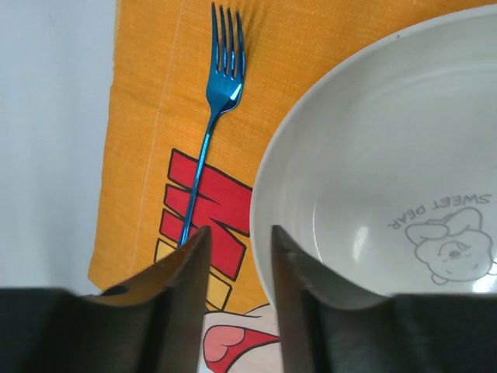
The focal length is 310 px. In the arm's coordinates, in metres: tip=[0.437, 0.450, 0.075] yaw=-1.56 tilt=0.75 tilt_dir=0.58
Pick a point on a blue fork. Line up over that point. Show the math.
Blue fork: pixel (213, 116)
Spot straight below the gripper: (263, 213)
Gap right in the image ~ -0.040 m
Gap up in the image ~ 0.051 m
Image right, in the arm's axes = (cos(yaw), sin(yaw)) = (cos(-1.56), sin(-1.56)) = (0.011, -1.000)
Image up, in the arm's axes = (-sin(yaw), cos(yaw)) = (1.000, 0.011)
Move = gap right * image right + gap up * image up = -0.040 * (0.011, -1.000) + 0.051 * (1.000, 0.011) = (0.051, 0.041) m
New position = tip + move = (0.437, 0.450) + (0.051, 0.041) = (0.488, 0.491) m
Distance to move = sqrt(0.051**2 + 0.041**2) = 0.065 m
Already lined up (within 0.02 m)? 0.065 >= 0.02, so no
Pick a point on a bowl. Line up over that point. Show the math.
Bowl: pixel (373, 155)
Spot straight below the gripper: (263, 213)
Gap right in the image ~ 0.054 m
Gap up in the image ~ 0.035 m
Image right, in the arm's axes = (cos(yaw), sin(yaw)) = (cos(-1.56), sin(-1.56)) = (0.011, -1.000)
Image up, in the arm's axes = (-sin(yaw), cos(yaw)) = (1.000, 0.011)
Move = gap right * image right + gap up * image up = 0.054 * (0.011, -1.000) + 0.035 * (1.000, 0.011) = (0.036, -0.054) m
New position = tip + move = (0.437, 0.450) + (0.036, -0.054) = (0.473, 0.396) m
Distance to move = sqrt(0.036**2 + (-0.054)**2) = 0.065 m
Already lined up (within 0.02 m)? 0.065 >= 0.02, so no
